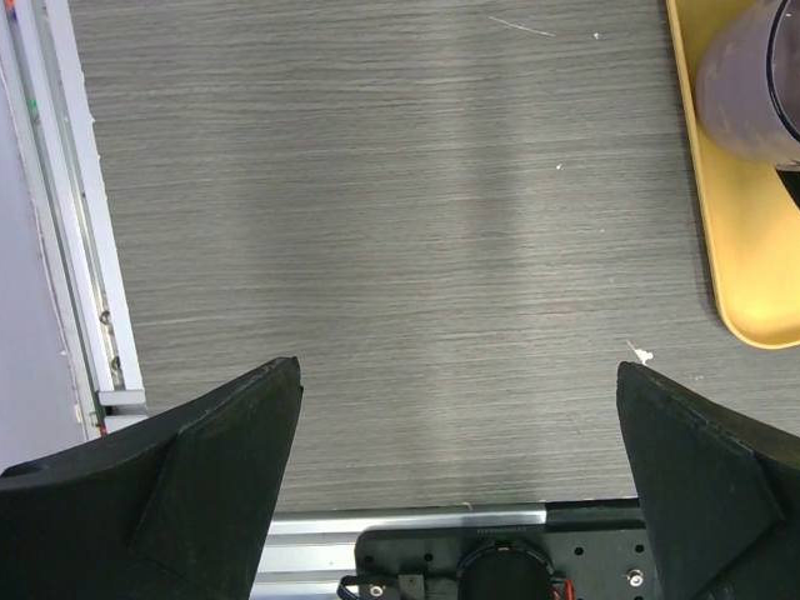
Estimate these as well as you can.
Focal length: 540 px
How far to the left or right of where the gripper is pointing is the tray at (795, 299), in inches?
8.0 inches right.
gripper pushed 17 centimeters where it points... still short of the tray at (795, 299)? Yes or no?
No.
